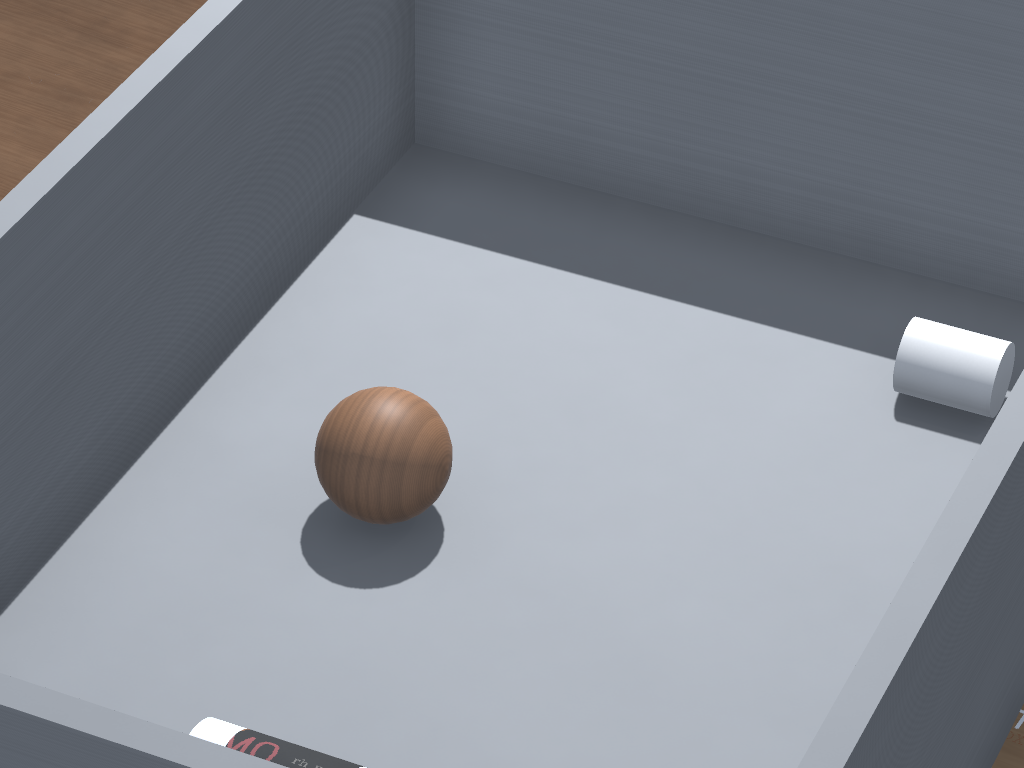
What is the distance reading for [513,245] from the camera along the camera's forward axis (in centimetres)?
162.4

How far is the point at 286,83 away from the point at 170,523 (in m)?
0.21

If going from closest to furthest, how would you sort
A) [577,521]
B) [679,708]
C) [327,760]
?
[327,760] → [679,708] → [577,521]

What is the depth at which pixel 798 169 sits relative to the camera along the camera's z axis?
1607 millimetres

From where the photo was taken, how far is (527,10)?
1622 millimetres

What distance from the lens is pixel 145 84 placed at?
1.42 meters

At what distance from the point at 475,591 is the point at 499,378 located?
14.5cm

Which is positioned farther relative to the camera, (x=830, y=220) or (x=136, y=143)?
(x=830, y=220)

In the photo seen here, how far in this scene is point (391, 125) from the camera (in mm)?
1659

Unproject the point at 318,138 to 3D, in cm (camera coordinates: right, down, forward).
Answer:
(-8.7, -11.0, 158.3)

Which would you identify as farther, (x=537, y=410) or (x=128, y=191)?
(x=537, y=410)

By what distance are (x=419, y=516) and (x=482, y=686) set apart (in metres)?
0.11

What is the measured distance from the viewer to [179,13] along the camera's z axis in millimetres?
3456

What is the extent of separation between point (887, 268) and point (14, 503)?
44.0cm

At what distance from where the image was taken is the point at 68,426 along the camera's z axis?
4.670 feet

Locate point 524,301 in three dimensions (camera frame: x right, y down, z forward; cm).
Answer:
(0.6, -3.7, 158.9)

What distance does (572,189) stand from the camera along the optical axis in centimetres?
166.2
